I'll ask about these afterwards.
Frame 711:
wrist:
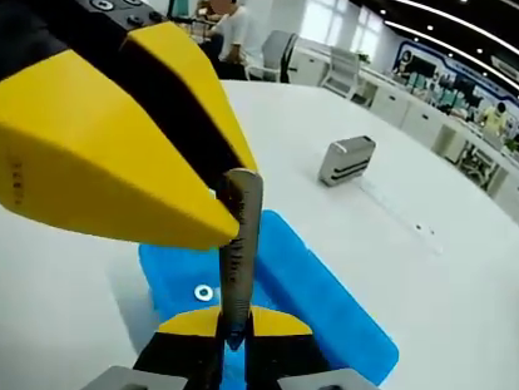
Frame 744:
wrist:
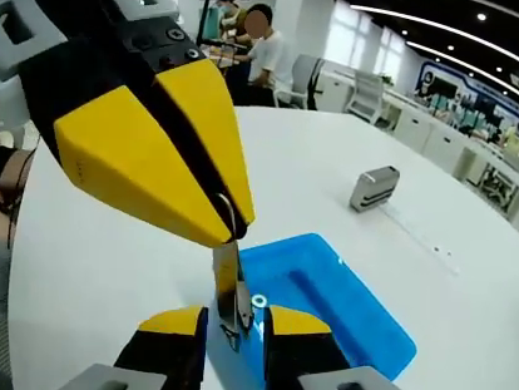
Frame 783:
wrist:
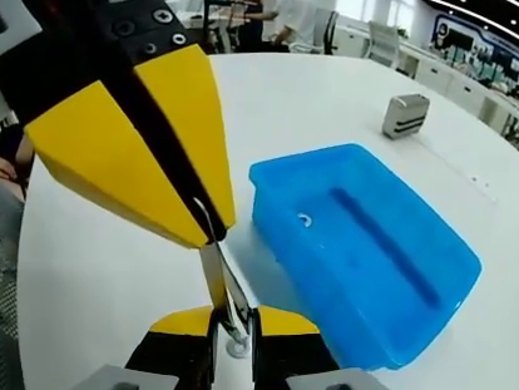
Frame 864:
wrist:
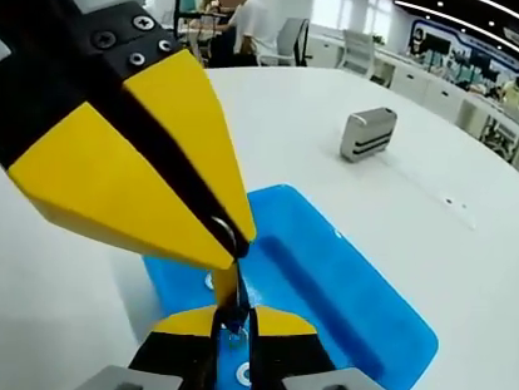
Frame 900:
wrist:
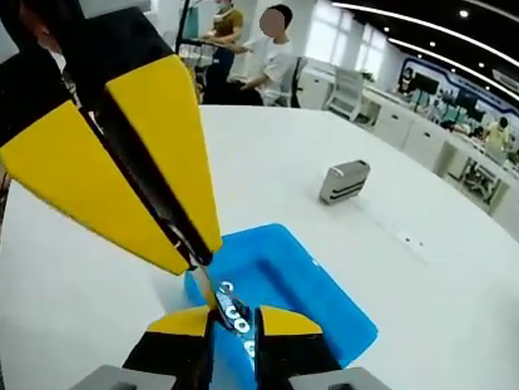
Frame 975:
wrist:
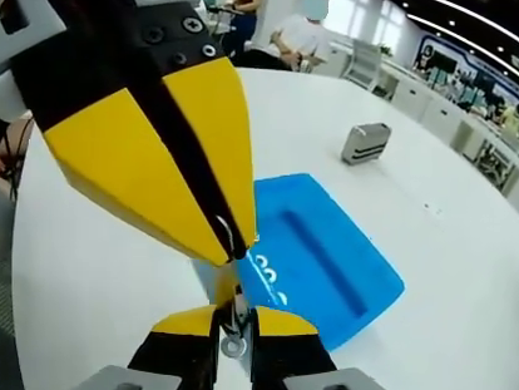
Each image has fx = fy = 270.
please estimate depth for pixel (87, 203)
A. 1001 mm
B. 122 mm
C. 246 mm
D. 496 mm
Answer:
C
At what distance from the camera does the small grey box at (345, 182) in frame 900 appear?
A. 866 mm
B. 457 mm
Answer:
B
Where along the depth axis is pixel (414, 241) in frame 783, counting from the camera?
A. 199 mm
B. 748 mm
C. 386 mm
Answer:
A
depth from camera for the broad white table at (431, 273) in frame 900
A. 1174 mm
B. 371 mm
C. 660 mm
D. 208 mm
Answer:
B
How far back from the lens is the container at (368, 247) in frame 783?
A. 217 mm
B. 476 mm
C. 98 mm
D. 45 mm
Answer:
A
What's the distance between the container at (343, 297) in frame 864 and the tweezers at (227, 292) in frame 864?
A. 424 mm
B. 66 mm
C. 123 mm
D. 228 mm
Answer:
C
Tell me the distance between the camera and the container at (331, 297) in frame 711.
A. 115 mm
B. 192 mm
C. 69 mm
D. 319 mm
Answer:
B
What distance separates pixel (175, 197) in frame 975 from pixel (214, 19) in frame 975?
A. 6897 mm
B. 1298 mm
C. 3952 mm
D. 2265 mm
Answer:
D
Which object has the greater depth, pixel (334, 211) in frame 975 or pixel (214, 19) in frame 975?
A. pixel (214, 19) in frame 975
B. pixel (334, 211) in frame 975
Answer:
A
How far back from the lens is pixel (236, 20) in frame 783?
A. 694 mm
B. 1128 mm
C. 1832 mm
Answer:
C
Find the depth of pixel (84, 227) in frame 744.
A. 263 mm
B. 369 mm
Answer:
A
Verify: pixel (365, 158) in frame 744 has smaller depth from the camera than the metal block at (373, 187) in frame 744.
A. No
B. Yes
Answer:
A
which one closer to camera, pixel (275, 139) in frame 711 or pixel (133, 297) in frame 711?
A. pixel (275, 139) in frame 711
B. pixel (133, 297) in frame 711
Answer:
B
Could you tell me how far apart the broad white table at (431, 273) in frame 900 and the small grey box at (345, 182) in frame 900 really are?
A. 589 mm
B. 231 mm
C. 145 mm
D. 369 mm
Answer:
B
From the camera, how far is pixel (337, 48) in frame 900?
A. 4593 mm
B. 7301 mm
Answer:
A
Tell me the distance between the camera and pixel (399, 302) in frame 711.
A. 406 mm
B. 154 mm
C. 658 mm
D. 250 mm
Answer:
D
